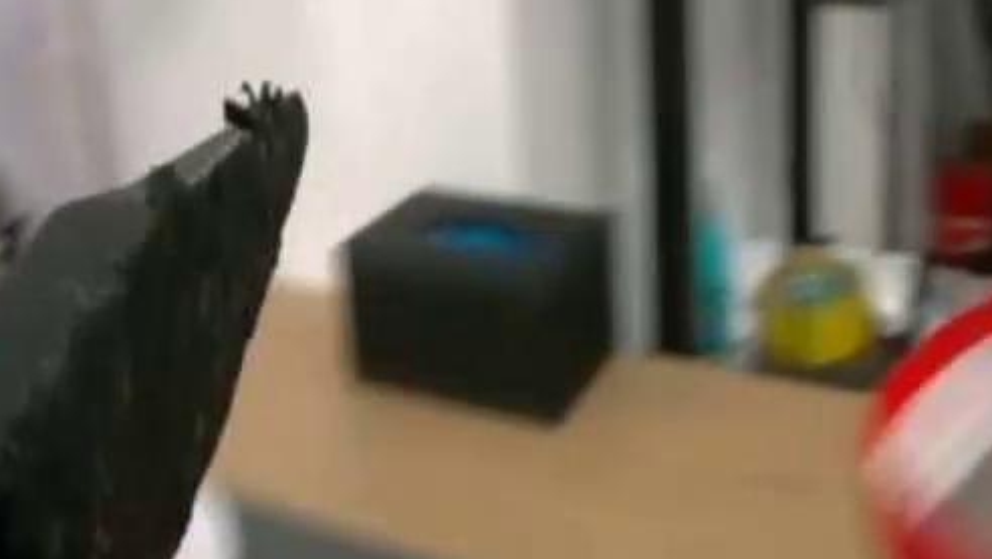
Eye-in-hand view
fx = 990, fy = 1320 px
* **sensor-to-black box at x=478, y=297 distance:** 75.4 cm
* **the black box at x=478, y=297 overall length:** 21.5 cm
